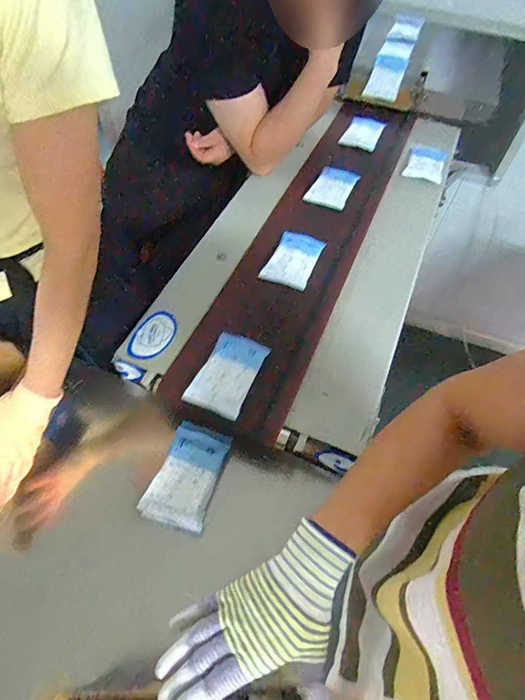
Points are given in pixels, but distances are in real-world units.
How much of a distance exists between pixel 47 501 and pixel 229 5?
2.979ft

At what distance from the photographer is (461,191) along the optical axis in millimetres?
1280

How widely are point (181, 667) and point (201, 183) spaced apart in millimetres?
891

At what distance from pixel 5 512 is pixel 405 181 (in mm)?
1045

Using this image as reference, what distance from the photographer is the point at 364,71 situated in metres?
1.142

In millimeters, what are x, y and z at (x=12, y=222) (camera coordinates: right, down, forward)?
(-287, -147, 462)

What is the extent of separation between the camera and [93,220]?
0.507 metres

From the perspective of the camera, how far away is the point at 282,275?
0.732 metres

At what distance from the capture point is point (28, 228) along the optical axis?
1.552ft

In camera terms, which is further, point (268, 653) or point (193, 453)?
point (193, 453)

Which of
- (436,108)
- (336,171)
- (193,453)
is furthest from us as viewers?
(436,108)

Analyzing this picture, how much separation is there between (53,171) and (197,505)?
45.9 centimetres

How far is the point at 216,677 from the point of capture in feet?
1.080

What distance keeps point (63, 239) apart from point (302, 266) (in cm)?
39.9

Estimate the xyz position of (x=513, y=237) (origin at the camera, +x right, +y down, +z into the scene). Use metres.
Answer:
(0.865, -0.389, 1.386)

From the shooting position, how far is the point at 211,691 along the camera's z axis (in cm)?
32.3

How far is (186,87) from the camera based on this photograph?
0.805m

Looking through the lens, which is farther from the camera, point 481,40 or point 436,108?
point 436,108

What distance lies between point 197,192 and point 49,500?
0.715m

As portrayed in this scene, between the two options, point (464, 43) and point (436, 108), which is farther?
point (436, 108)

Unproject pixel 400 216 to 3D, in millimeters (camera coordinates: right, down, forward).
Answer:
(379, -367, 1110)

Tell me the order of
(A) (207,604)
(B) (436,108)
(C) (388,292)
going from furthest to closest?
(B) (436,108)
(C) (388,292)
(A) (207,604)

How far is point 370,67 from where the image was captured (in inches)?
44.12
